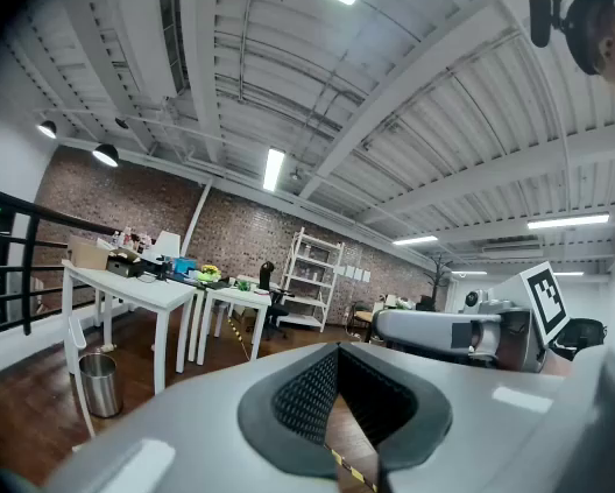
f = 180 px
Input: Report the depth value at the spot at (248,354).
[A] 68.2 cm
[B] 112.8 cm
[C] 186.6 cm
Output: C
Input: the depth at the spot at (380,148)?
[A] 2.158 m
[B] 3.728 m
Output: A
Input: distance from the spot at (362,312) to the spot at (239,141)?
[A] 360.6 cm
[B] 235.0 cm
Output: A
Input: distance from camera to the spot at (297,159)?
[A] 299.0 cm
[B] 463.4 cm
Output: A
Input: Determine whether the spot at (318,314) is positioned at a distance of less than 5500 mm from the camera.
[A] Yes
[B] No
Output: A
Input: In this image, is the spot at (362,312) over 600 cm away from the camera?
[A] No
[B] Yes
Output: A
